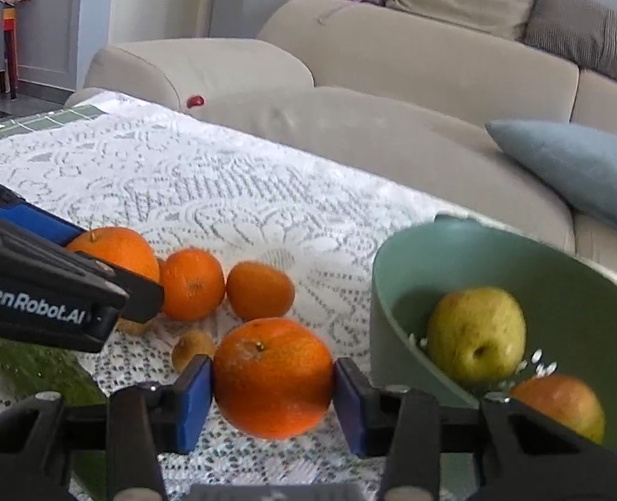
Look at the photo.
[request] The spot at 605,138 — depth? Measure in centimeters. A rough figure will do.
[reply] 69 cm.
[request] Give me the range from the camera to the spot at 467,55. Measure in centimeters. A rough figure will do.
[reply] 116 cm.
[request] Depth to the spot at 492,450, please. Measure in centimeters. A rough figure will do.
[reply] 7 cm.
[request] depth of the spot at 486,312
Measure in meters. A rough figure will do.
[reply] 0.25 m.
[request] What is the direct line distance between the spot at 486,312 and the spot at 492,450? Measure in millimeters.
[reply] 190 mm.
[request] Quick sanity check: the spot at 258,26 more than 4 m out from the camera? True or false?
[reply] False.
